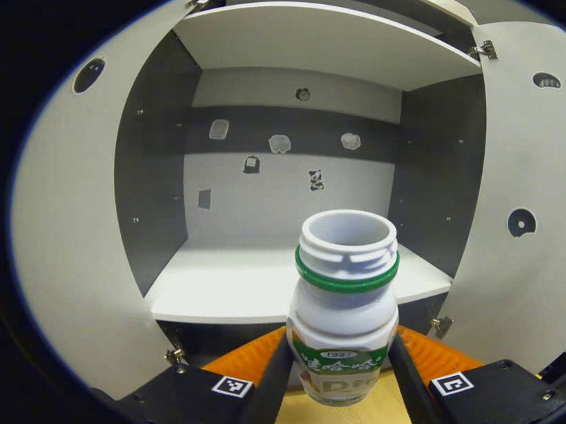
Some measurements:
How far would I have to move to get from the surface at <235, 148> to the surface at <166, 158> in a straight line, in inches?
Best guess: 6.1 in.

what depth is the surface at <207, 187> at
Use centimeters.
I'd estimate 46.3 cm.

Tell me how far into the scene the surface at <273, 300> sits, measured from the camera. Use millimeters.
That's 266 mm.

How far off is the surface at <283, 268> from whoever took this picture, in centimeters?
I'd estimate 35.8 cm.

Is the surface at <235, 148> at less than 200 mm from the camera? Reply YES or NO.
NO

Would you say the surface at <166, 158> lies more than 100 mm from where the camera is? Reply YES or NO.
YES

